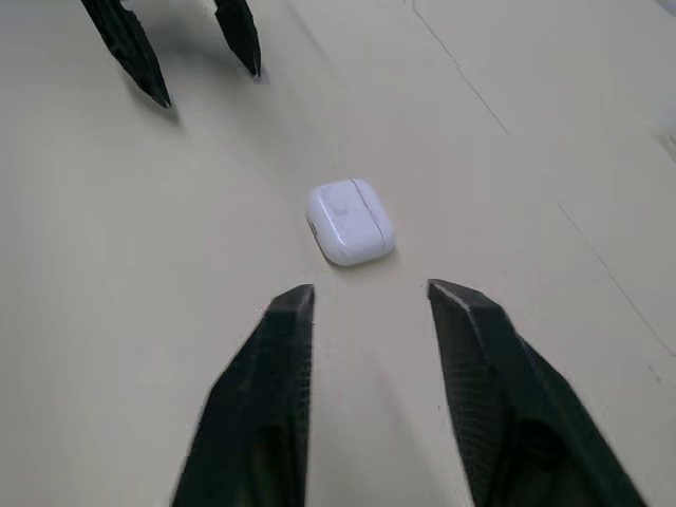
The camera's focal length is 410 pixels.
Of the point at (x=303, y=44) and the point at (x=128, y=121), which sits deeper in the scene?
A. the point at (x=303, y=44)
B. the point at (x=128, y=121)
A
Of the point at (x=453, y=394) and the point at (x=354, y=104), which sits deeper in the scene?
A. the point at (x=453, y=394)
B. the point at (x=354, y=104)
B
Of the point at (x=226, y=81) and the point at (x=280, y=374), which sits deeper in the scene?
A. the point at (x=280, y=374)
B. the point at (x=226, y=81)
B
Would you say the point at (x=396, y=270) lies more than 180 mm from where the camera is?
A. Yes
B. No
A
